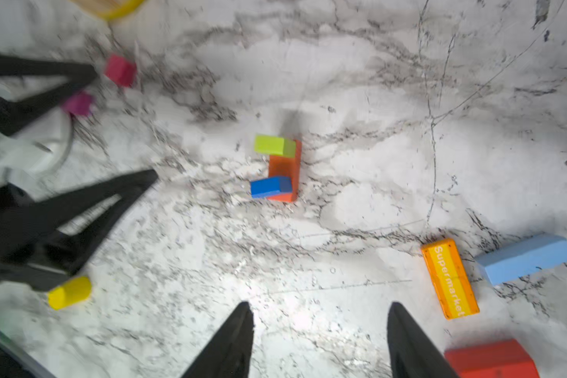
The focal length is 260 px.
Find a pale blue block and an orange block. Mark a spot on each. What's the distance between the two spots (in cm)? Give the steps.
Pale blue block: at (546, 250), depth ≈ 19.1 cm
Orange block: at (284, 166), depth ≈ 26.6 cm
Gap across the image ≈ 21.4 cm
Depth gap = 26.6 - 19.1 = 7.5 cm
Total distance = sqrt(gap across the image^2 + depth gap^2) = sqrt(21.4^2 + 7.5^2) = 22.7 cm
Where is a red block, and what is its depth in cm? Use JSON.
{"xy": [119, 68], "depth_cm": 33.6}
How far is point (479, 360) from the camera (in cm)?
20.7
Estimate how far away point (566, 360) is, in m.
0.21
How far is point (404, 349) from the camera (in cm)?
7.7
